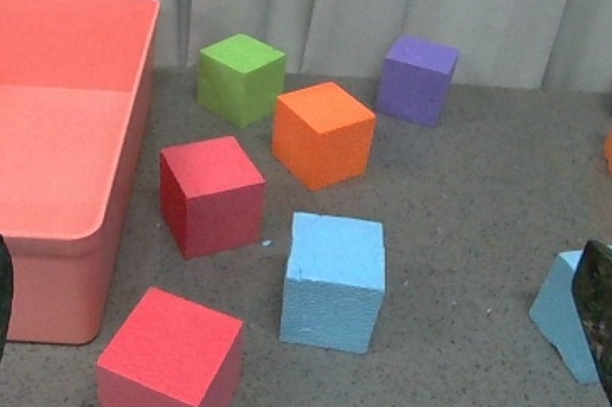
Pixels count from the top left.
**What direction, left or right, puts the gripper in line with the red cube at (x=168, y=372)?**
left

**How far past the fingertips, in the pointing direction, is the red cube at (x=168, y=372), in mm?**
162

